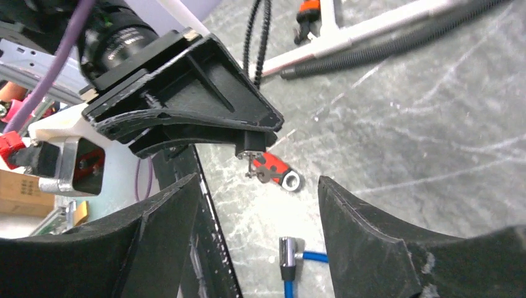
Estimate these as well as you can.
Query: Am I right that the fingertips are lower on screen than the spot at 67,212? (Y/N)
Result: N.
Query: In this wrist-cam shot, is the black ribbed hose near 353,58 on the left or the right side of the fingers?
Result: From what I can see, right.
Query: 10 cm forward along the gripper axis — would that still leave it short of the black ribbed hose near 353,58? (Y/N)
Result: Y
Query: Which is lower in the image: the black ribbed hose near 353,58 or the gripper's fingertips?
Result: In the image, the gripper's fingertips appear lower than the black ribbed hose near 353,58.
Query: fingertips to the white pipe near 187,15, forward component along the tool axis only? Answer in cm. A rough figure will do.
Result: Roughly 36 cm ahead of the tips.
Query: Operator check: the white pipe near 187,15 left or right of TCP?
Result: The white pipe near 187,15? left.
